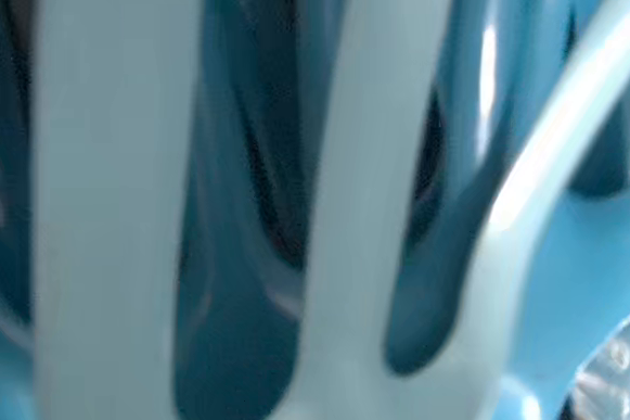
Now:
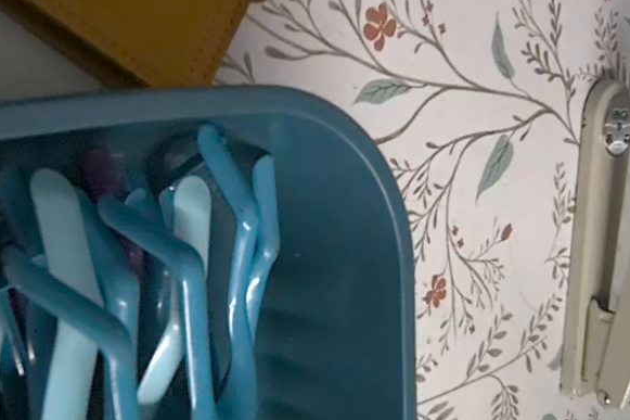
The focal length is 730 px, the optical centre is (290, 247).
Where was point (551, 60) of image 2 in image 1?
out of view
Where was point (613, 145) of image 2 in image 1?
out of view
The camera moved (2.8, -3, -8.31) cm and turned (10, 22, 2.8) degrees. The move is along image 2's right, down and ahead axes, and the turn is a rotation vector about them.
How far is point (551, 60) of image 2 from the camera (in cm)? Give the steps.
Match in image 1: out of view, so can't triangulate
Depth by eye ≈ 33.2 cm
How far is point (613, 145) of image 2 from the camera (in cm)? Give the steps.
Match in image 1: out of view, so can't triangulate
Depth by eye ≈ 35.7 cm
